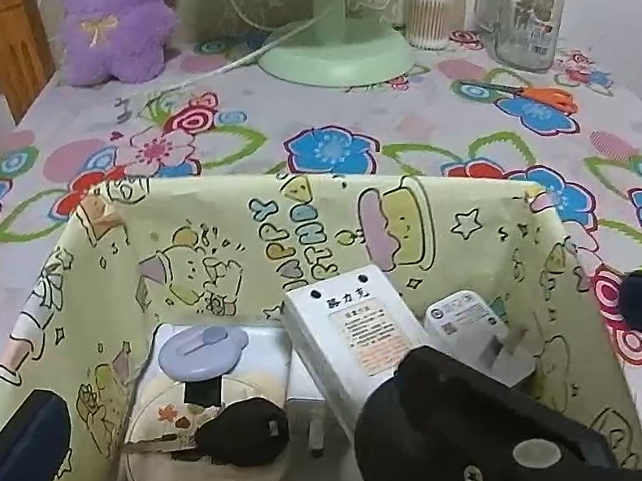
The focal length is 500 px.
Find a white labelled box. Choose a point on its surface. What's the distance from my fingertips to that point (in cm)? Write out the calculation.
Where the fingertips would meet: pixel (266, 385), depth ≈ 13.1 cm
White labelled box: pixel (356, 330), depth ≈ 18.9 cm
Ahead = object depth - fingertip depth = 18.9 - 13.1 = 5.8 cm
Right of the fingertips ≈ 3.5 cm
Down from the fingertips ≈ -0.6 cm
Total distance = √(ahead² + right² + down²) = √(5.8² + 3.5² + (-0.6)²) = 6.8 cm
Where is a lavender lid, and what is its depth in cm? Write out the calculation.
Position in the image: (201, 350)
Opposite edges: (157, 357), (242, 353)
Span in the image = √((242 - 157)² + (357 - 353)²) = 85 px
True span ≈ 4.2 cm
Distance from the camera = focal length × true span / span in the image = 500 × 4.2 / 85 = 24.7 cm
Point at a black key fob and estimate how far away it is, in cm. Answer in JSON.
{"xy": [246, 435], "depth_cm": 20.1}
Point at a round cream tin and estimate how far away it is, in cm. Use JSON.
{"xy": [206, 476], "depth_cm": 19.5}
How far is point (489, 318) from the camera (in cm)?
18.8
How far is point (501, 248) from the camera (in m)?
0.207
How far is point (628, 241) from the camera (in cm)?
29.4
